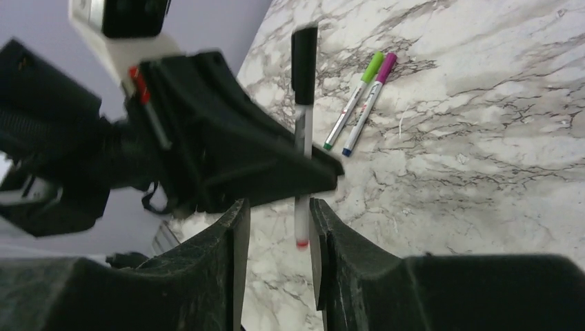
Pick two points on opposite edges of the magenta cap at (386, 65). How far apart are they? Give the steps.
Physical size ~ 3.9 cm
Edge pixels: (379, 81), (393, 53)
Apparent size = sqrt((393 - 379)**2 + (81 - 53)**2) = 31 px
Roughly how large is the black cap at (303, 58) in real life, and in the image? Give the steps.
Physical size ~ 3.8 cm
Edge pixels: (301, 104), (305, 27)
Apparent size = sqrt((305 - 301)**2 + (104 - 27)**2) = 77 px
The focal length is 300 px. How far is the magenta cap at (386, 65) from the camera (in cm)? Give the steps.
Depth = focal length * physical size / apparent size = 300 * 3.9 / 31 = 37.7 cm
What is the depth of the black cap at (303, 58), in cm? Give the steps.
Depth = focal length * physical size / apparent size = 300 * 3.8 / 77 = 14.8 cm
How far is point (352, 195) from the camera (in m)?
0.340
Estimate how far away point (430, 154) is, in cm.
28.8
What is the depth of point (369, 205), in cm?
31.9
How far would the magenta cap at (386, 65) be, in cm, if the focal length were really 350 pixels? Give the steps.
Depth = focal length * physical size / apparent size = 350 * 3.9 / 31 = 44.0 cm
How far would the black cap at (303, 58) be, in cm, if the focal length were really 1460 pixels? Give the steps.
Depth = focal length * physical size / apparent size = 1460 * 3.8 / 77 = 72.1 cm
